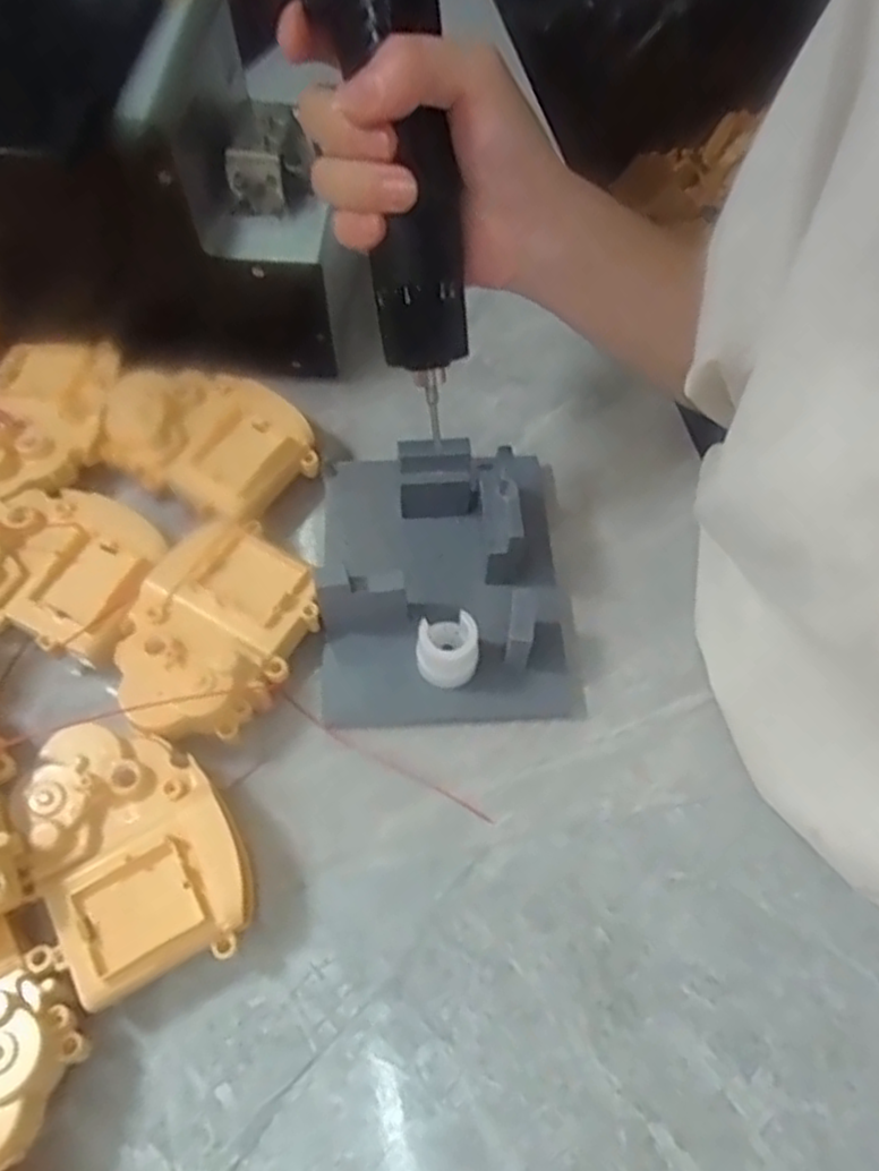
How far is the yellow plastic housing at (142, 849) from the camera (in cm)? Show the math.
Edge pixels: (97, 723), (97, 1011)
Actual size ≈ 11.1 cm
Apparent size = 1011 - 723 = 288 px
Focal length ≈ 800 px
Distance from the camera = focal length × actual size / apparent size = 800 × 11.1 / 288 = 30.8 cm
